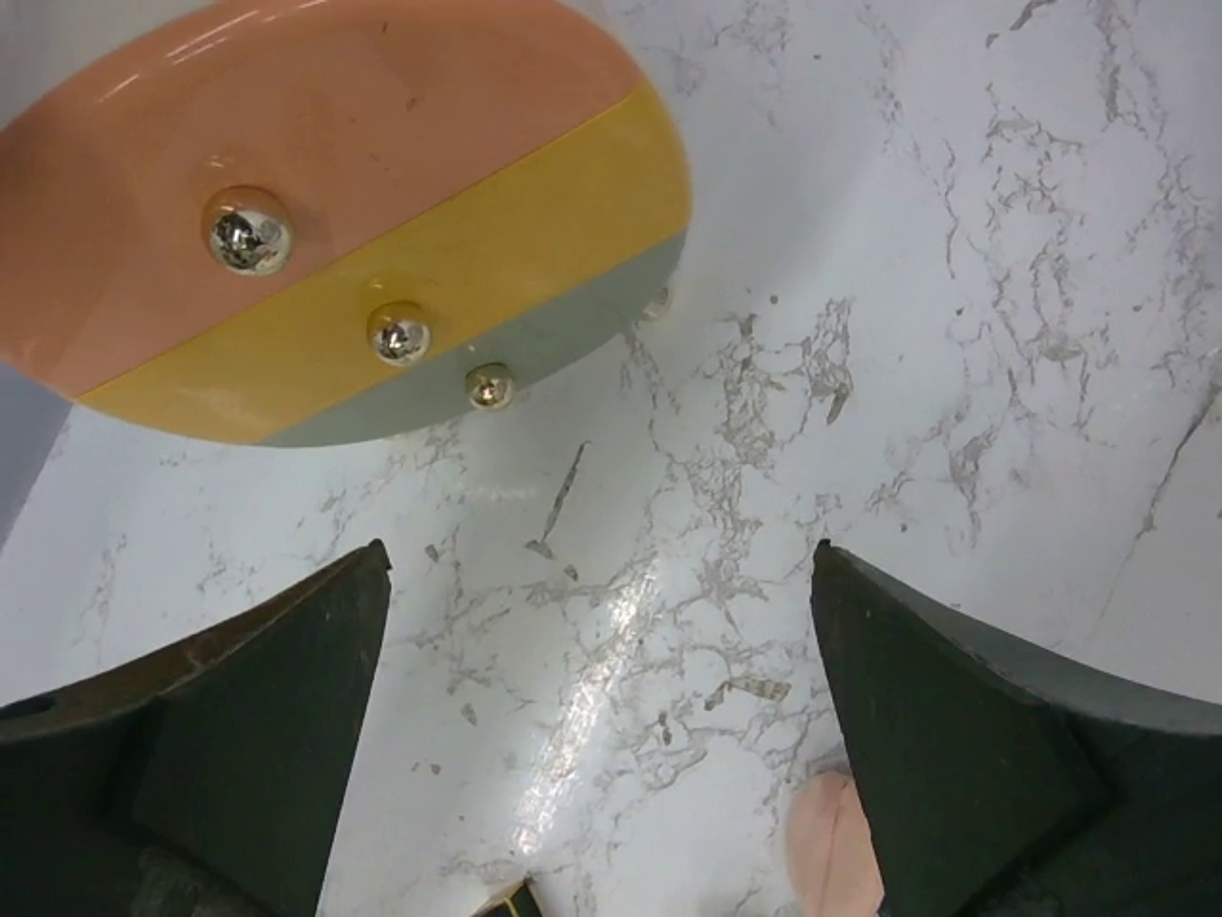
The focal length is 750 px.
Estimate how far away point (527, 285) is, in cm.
28.1
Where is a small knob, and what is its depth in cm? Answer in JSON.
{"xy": [249, 230], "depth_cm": 19.1}
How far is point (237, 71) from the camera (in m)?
0.161
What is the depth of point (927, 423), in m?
0.340
